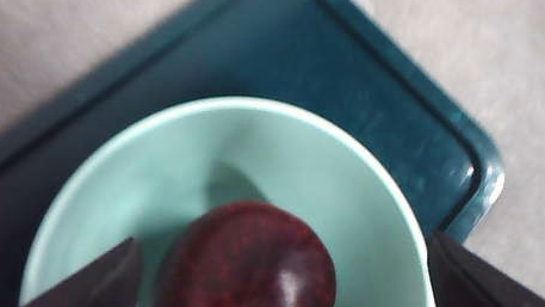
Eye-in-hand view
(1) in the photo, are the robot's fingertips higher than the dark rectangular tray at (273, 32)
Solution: No.
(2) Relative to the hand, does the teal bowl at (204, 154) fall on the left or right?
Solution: Left.
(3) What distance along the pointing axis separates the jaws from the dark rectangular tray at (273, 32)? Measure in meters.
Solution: 0.15 m.
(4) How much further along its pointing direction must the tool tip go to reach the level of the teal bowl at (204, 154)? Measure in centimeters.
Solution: 8 cm.
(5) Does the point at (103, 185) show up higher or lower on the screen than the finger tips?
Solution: Higher.
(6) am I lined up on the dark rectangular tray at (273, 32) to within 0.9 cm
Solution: No.
